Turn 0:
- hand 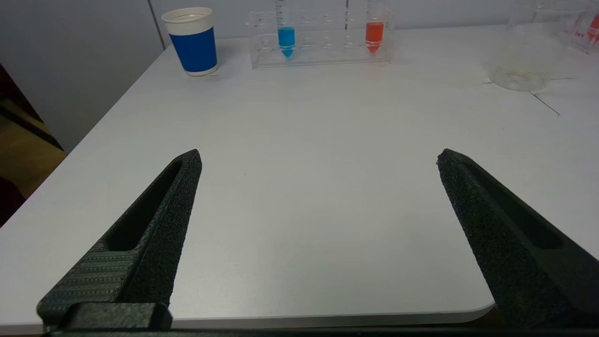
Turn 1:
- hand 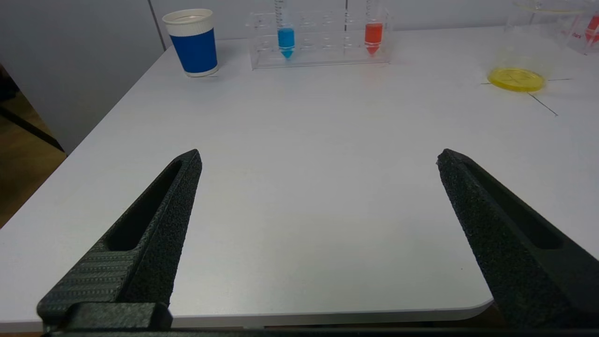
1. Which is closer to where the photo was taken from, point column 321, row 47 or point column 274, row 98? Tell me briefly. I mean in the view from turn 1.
Point column 274, row 98, by the look of it.
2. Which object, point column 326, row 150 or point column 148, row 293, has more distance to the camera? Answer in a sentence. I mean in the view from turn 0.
Point column 326, row 150 lies farther out.
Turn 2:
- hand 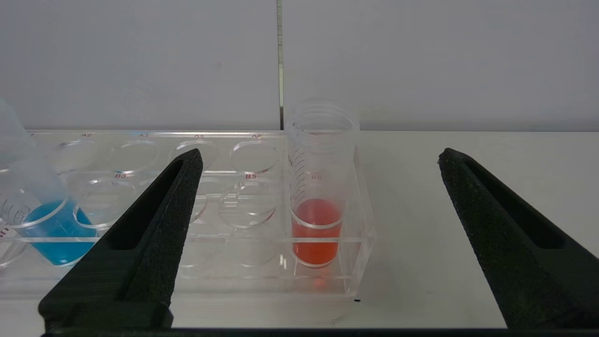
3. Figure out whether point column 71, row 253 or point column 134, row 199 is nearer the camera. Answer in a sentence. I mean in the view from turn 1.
It's point column 71, row 253.
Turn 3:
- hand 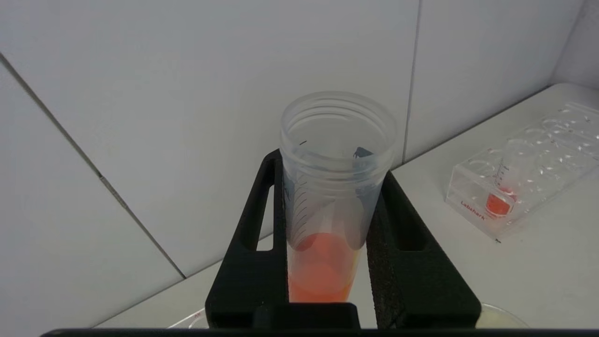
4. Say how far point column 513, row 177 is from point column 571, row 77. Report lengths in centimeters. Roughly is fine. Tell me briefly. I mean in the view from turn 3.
Straight line: 45 cm.
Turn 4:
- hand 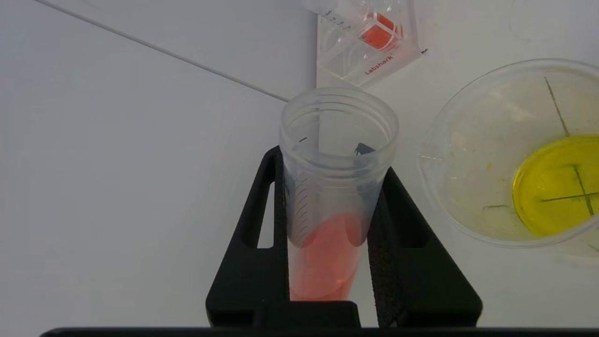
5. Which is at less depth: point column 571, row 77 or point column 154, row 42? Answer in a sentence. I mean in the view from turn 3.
Point column 154, row 42 is closer.
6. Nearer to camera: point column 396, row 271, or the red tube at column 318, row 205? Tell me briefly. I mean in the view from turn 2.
The red tube at column 318, row 205, it seems.
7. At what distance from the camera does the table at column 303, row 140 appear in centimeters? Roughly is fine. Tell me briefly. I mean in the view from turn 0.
Looks like 36 cm.
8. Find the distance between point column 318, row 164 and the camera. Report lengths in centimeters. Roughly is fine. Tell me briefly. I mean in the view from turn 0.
Close to 32 cm.
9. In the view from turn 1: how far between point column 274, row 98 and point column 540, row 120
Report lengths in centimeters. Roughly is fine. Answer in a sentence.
The distance is about 35 cm.
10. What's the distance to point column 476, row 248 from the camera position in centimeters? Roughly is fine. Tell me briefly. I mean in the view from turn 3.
Maybe 40 cm.
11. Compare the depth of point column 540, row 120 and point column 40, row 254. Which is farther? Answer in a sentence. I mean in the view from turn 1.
It would be point column 540, row 120.
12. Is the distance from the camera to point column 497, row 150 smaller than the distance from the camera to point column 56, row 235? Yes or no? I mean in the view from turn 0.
No
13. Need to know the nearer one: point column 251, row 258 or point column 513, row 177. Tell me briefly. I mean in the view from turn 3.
Closer: point column 251, row 258
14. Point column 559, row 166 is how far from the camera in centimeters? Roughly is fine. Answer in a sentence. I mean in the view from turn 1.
The camera is 31 cm from point column 559, row 166.
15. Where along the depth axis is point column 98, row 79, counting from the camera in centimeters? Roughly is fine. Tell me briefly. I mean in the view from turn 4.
31 cm, roughly.
